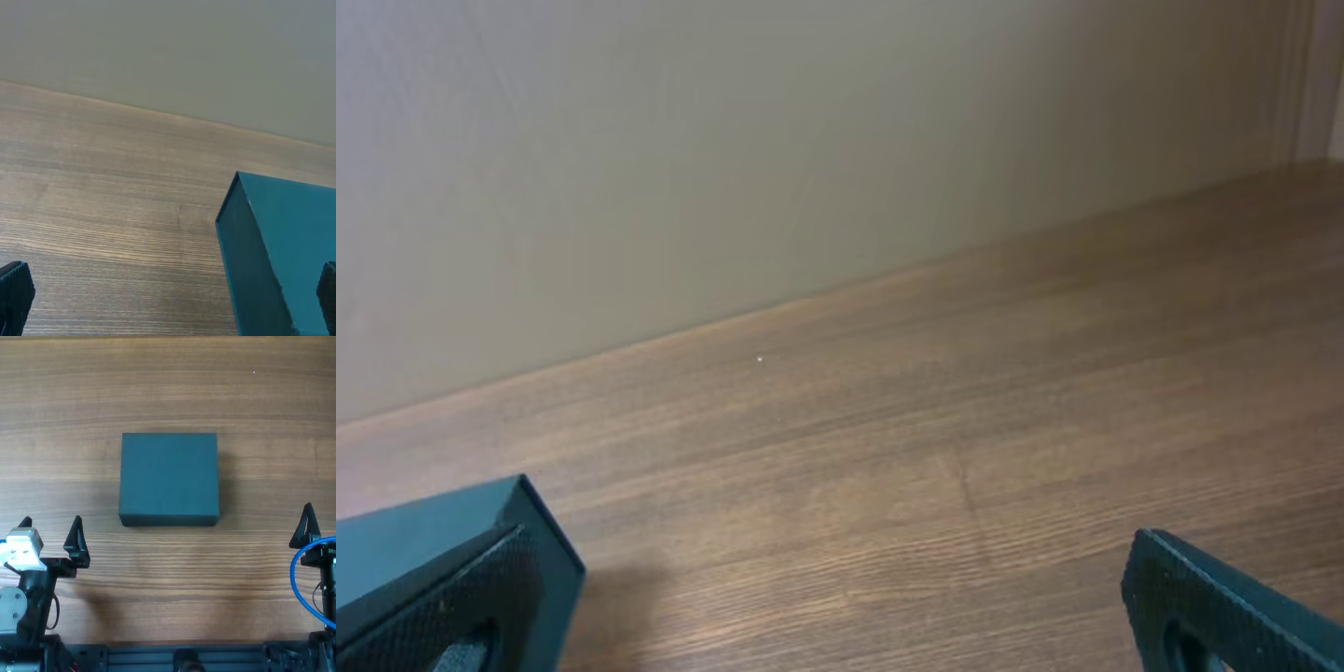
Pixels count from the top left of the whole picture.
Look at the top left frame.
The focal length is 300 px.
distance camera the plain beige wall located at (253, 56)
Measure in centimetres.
57.1

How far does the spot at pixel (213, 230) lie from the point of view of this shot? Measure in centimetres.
36.9

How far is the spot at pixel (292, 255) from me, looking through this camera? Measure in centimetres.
24.4

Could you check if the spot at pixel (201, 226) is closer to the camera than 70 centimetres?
Yes

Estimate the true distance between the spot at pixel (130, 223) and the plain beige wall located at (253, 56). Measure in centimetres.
41.1

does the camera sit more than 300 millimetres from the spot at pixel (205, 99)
Yes

